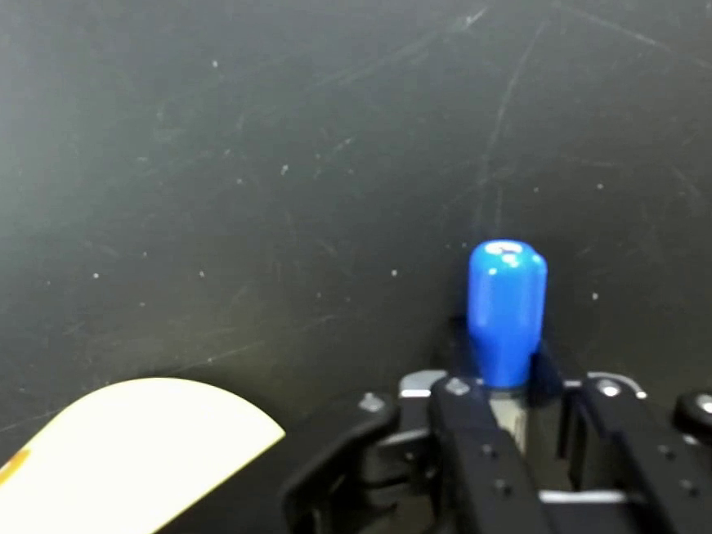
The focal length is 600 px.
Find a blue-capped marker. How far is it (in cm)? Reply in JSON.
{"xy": [508, 267], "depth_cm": 14.7}
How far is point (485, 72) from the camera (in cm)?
14.8
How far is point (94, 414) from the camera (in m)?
0.146
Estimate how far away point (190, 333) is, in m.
0.173
